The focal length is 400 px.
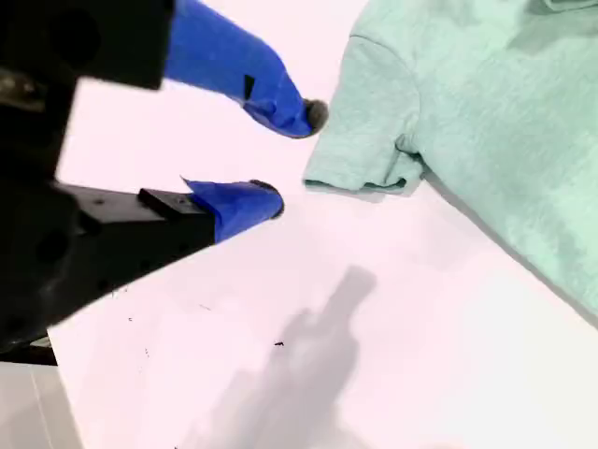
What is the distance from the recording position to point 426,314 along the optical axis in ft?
0.509

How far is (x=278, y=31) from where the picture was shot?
26.9 centimetres

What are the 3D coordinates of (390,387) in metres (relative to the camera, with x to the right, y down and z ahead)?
(0.027, 0.072, 0.155)

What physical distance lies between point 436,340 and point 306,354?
59 mm

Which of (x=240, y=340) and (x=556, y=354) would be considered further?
(x=240, y=340)

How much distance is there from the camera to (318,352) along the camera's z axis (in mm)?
176

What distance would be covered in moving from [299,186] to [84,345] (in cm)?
19.6

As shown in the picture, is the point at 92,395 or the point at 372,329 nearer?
the point at 372,329

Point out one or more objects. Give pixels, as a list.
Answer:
- sleeve [369,140]

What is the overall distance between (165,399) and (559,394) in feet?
0.609

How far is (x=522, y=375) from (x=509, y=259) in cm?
4.1

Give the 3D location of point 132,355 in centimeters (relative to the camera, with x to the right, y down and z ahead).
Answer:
(-11.2, 9.2, 24.5)

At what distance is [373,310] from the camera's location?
168mm

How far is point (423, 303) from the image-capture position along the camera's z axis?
6.19 inches

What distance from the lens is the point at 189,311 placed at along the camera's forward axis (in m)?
0.230

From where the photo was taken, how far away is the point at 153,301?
0.824ft

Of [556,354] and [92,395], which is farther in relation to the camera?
[92,395]

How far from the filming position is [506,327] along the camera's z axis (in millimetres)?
139
